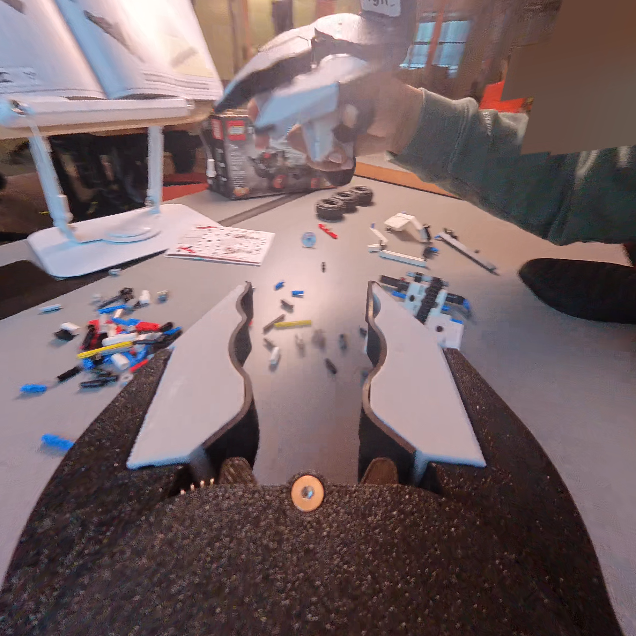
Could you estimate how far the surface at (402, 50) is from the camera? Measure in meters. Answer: 0.219 meters
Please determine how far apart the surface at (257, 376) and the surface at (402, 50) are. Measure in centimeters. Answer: 28.7 centimeters
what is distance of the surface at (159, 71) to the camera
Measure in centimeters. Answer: 34.1 centimeters
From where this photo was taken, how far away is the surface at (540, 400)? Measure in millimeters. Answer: 245 millimeters
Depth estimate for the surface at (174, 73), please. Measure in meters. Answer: 0.360 meters
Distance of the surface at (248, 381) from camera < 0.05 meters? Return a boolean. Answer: false
